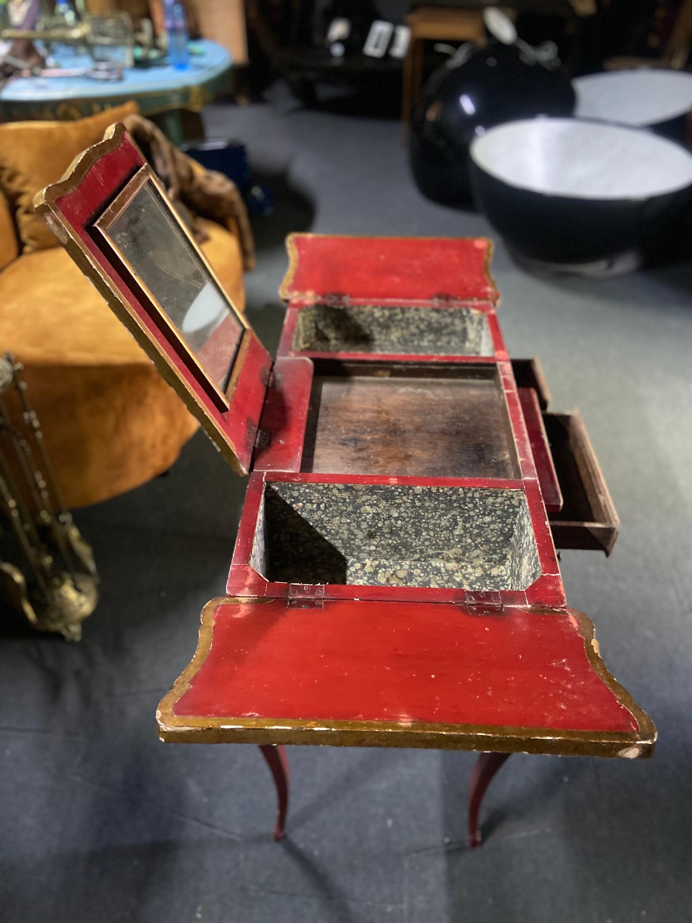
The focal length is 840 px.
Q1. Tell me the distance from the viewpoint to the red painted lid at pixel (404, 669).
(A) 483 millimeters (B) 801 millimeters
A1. (B)

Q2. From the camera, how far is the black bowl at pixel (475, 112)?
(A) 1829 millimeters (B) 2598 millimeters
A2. (B)

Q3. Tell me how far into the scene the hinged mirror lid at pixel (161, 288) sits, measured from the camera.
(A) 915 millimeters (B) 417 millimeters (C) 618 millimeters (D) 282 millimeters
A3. (A)

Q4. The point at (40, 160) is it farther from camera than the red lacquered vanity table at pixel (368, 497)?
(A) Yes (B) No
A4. (A)

